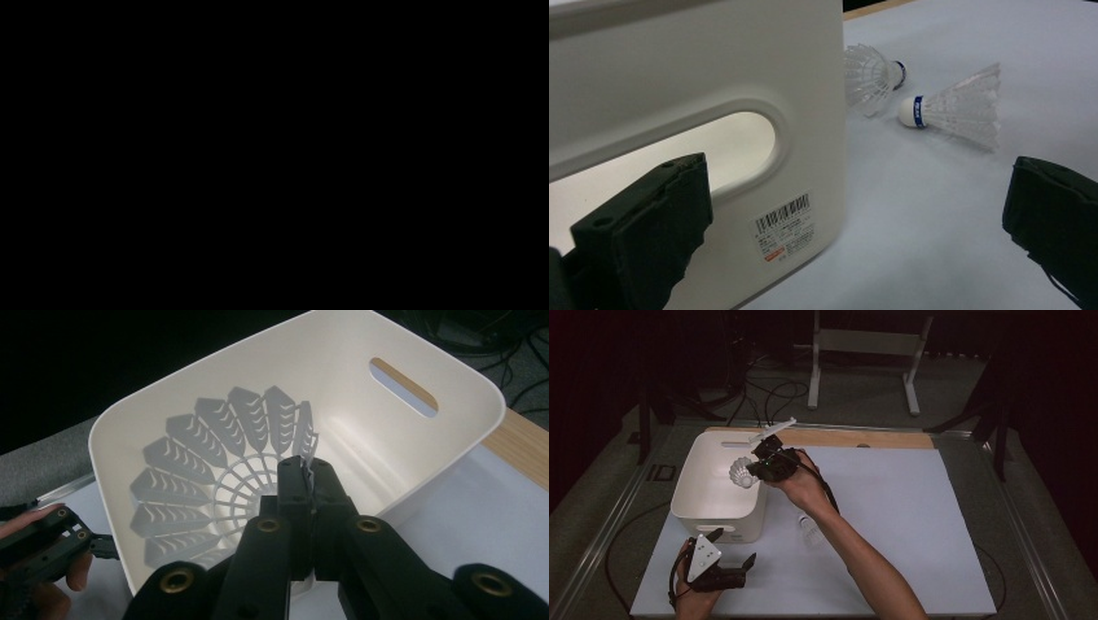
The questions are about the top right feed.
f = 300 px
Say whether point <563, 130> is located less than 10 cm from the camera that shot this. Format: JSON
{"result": true}

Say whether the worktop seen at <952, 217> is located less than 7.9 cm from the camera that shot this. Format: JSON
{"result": false}

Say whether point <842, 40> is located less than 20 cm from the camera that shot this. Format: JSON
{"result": true}

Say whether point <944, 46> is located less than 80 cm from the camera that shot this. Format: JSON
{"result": true}

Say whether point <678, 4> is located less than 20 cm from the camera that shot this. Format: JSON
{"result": true}

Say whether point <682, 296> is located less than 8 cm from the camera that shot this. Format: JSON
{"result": false}

